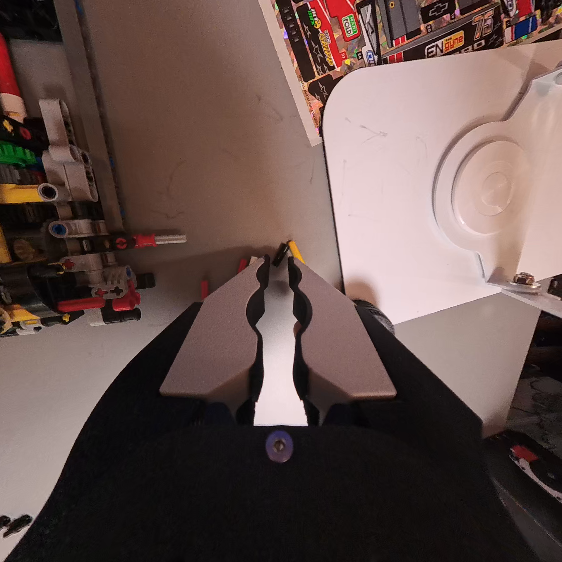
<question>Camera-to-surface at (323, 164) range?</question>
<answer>Roughly 0.149 metres</answer>
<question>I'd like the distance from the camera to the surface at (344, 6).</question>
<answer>Roughly 0.131 metres</answer>
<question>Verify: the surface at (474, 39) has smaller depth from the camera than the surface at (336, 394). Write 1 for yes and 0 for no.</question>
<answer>0</answer>
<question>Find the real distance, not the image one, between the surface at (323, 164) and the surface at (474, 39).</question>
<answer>Roughly 0.122 metres</answer>
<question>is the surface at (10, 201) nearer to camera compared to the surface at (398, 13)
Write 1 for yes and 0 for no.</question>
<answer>1</answer>
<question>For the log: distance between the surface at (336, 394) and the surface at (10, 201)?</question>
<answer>Roughly 0.152 metres</answer>
